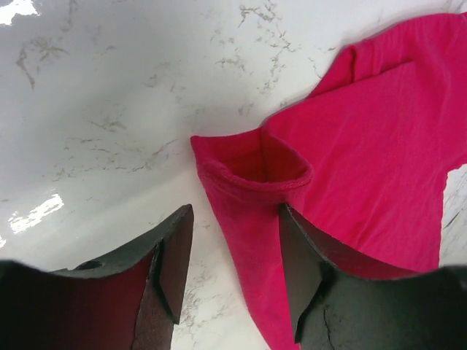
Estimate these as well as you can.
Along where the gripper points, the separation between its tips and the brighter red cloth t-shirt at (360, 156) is 9.9 centimetres.
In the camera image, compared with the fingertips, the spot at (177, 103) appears higher.
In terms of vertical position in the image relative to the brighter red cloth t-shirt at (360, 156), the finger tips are further down.
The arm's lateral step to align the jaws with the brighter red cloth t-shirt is 11.4 centimetres right.
